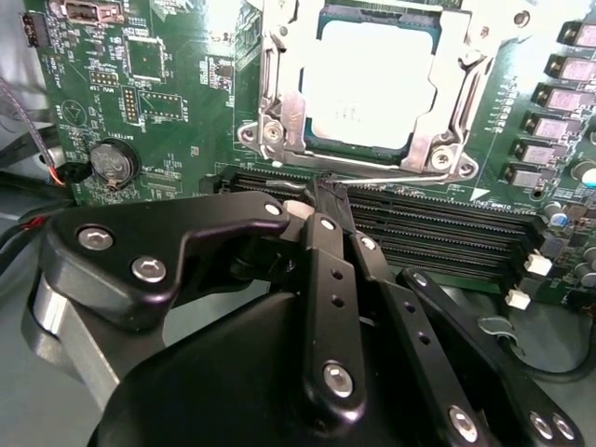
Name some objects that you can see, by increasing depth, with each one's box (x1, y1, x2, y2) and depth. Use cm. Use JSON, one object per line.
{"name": "metal CPU socket bracket", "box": [237, 0, 502, 183], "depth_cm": 12.6}
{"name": "green motherboard", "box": [25, 0, 596, 303], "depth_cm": 15.6}

